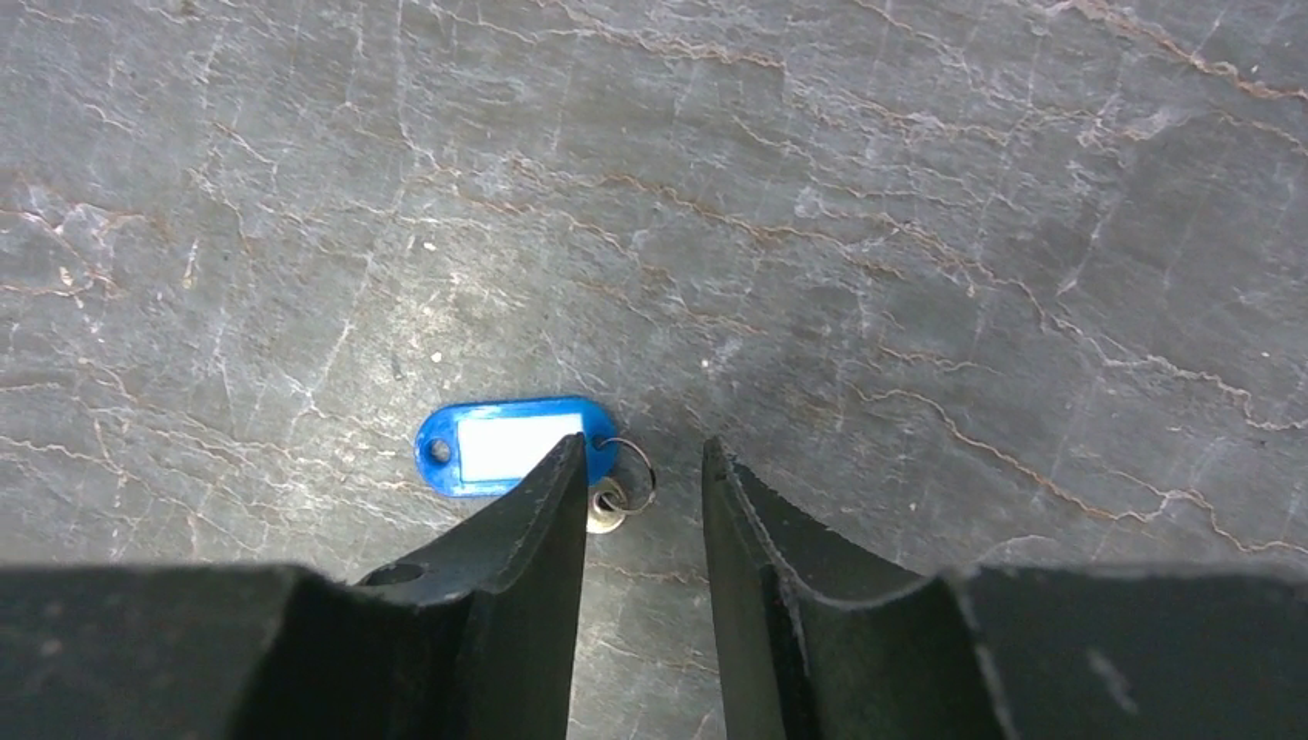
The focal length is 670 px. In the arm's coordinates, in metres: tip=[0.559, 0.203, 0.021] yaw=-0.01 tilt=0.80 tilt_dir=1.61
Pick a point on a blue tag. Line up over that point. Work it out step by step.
Blue tag: pixel (483, 443)
Where the gripper would land: (645, 441)
Gap right in the picture ~ -0.038 m
Gap up in the picture ~ 0.000 m
Picture right, in the arm's axes = (cos(yaw), sin(yaw)) = (cos(-0.01), sin(-0.01)) = (1.000, -0.010)
Picture up, in the arm's axes = (-sin(yaw), cos(yaw)) = (0.010, 1.000)
Move = gap right * picture right + gap up * picture up = -0.038 * (1.000, -0.010) + 0.000 * (0.010, 1.000) = (-0.038, 0.000) m
New position = tip + move = (0.559, 0.203) + (-0.038, 0.000) = (0.521, 0.203) m
Length of the move = sqrt((-0.038)**2 + 0.000**2) = 0.038 m
Lined up before moving (within 0.02 m)? 0.038 >= 0.02, so no
